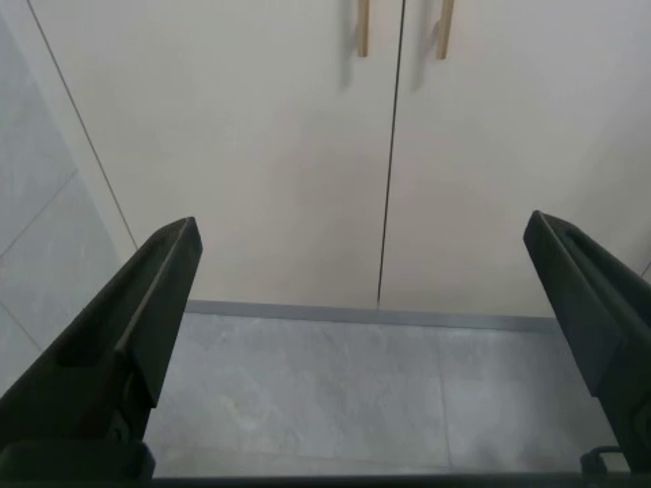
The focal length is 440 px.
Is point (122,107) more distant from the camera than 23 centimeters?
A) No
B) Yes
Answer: B
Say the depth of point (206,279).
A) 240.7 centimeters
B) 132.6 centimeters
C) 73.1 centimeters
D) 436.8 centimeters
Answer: C
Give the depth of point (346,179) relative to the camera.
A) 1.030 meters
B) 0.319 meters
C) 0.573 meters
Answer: C
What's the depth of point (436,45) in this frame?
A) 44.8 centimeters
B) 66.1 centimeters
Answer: A
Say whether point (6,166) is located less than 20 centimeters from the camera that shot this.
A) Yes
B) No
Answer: B
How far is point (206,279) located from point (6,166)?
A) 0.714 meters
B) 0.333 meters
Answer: B
